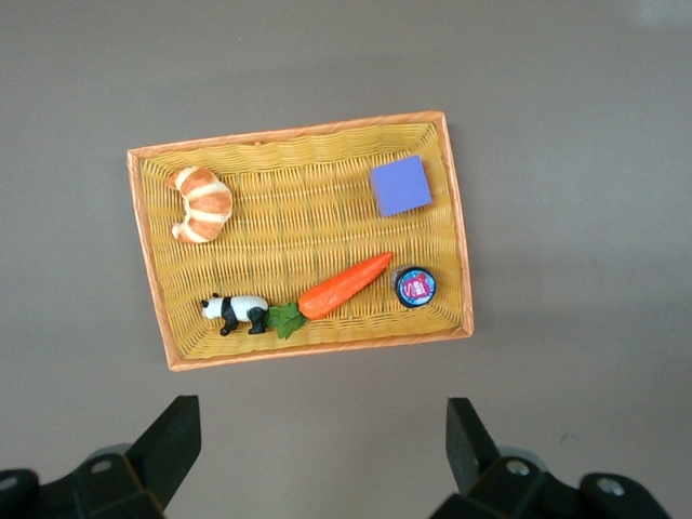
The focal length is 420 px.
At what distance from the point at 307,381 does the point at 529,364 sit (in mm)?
315

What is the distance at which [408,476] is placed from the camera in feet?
1.977

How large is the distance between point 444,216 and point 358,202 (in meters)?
0.118

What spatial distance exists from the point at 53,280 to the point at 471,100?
63.1 cm

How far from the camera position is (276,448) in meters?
0.600

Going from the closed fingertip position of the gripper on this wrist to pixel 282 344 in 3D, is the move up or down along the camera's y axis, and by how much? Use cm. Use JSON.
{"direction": "down", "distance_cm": 4.2}

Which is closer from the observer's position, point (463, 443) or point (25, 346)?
point (463, 443)

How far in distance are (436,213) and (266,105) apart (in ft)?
0.886

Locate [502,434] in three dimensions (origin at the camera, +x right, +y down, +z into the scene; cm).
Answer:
(21.9, 24.4, 59.8)

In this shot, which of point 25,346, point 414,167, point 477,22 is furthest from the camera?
point 25,346

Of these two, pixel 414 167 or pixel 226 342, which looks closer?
pixel 414 167

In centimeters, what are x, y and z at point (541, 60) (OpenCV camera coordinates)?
(25.7, -27.4, 55.7)

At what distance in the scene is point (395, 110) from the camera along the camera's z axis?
0.564 m

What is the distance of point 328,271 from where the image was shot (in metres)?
0.579

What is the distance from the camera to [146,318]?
1.927 ft

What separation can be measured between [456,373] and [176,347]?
0.382 metres

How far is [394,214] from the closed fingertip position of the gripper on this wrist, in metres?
0.377

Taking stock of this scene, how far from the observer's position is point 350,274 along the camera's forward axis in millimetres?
556

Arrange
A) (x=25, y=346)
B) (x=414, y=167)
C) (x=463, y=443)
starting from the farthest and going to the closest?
(x=25, y=346) → (x=414, y=167) → (x=463, y=443)

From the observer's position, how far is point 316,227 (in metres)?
0.575

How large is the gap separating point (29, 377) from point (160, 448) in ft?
2.077

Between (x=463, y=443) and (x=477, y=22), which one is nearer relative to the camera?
(x=463, y=443)

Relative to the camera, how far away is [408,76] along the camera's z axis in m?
0.560

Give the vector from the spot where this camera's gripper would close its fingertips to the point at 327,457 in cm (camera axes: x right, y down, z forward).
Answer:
(-2.2, 21.7, 43.6)

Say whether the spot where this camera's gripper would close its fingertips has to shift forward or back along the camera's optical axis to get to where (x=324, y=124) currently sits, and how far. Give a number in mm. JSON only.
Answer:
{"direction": "forward", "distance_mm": 341}

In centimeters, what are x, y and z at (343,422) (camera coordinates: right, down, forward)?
(-0.9, 22.6, 59.7)

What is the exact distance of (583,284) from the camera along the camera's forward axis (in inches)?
22.88
